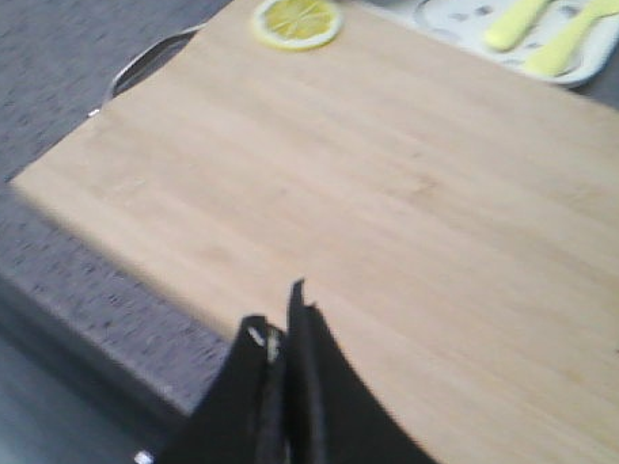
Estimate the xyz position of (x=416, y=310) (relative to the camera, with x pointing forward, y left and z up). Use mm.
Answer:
(320, -49, -36)

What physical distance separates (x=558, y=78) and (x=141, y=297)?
0.293 m

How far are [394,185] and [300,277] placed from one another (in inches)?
3.07

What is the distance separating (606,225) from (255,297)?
18.3cm

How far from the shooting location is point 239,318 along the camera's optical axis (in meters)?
0.314

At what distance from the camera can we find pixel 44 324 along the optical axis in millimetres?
350

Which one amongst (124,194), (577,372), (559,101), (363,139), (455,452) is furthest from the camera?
(559,101)

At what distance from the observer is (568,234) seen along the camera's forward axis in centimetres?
35.0

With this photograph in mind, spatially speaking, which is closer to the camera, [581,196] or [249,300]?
[249,300]

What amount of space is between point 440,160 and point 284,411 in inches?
11.62

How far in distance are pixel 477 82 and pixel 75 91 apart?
25.2 centimetres

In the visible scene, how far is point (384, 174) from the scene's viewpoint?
367 mm

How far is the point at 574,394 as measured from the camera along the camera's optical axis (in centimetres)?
30.0

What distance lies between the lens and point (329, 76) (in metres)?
0.411

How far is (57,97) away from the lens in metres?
0.412

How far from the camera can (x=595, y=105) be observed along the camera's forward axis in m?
0.405

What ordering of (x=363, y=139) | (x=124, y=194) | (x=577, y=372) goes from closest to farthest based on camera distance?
(x=577, y=372) < (x=124, y=194) < (x=363, y=139)

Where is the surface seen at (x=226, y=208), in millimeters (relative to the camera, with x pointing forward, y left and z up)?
(349, 44, 12)

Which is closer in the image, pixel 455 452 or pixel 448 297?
pixel 455 452

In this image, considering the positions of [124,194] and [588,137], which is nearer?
[124,194]

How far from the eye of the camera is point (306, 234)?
1.121 ft

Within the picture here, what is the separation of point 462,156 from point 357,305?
115 millimetres

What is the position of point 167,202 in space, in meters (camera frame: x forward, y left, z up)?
(0.348, 0.075, 0.015)
